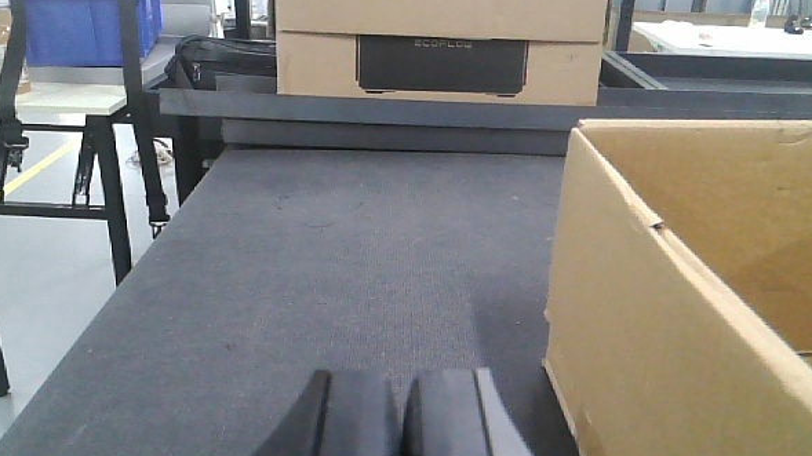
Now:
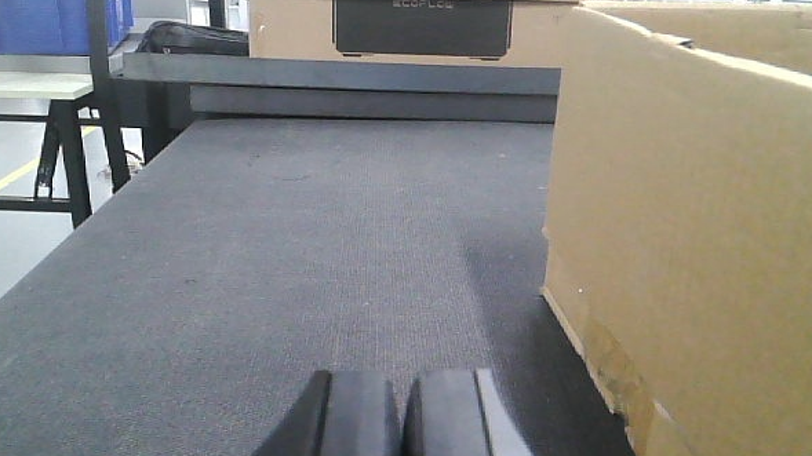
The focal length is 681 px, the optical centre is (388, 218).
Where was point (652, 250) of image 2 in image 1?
[628, 385]
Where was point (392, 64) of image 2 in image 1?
[412, 100]
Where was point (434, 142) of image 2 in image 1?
[451, 180]
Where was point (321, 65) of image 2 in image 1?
[345, 102]
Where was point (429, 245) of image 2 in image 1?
[443, 307]
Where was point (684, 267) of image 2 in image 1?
[651, 415]
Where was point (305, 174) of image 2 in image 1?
[330, 218]
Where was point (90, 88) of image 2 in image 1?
[124, 102]
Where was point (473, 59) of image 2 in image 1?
[490, 96]
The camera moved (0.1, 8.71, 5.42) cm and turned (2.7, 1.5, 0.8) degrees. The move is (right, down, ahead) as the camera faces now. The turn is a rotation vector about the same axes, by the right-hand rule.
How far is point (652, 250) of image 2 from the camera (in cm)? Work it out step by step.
In image 1: (628, 385)
Lens distortion: small
Corrected for the turn = (628, 385) rotated by (-2.7, -1.5, -0.8) degrees = (614, 415)
Disparity in y = 415 - 250 = 165 px
Pixels from centre = 415 - 218 = 197 px
Depth = (focal length * move down - pixels from centre * move ahead) / disparity = (681 * 8.71 - 197 * 5.42) / 165 = (5931.51 - 1067.74) / 165 = 4863.77 / 165 = 29.5 cm
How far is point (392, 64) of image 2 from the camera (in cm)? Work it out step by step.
In image 1: (412, 100)
Lens distortion: small
Corrected for the turn = (412, 100) rotated by (-2.7, -1.5, -0.8) degrees = (393, 133)
Disparity in y = 133 - 64 = 69 px
Pixels from centre = 133 - 218 = -85 px
Depth = (focal length * move down - pixels from centre * move ahead) / disparity = (681 * 8.71 - (-85) * 5.42) / 69 = (5931.51 - (-460.7)) / 69 = 6392.21 / 69 = 92.6 cm
